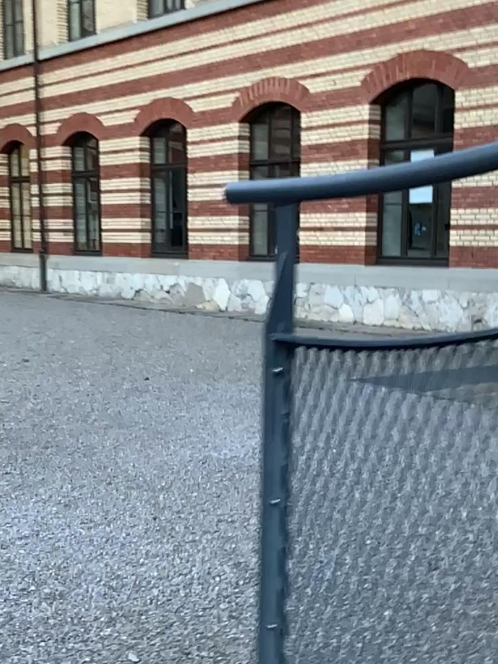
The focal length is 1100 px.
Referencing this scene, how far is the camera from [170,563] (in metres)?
4.74

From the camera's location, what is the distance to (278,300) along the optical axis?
1.47m

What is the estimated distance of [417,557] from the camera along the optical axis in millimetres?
1426

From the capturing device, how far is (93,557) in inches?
191

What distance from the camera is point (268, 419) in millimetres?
1474

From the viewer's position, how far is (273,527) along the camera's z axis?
5.03 feet
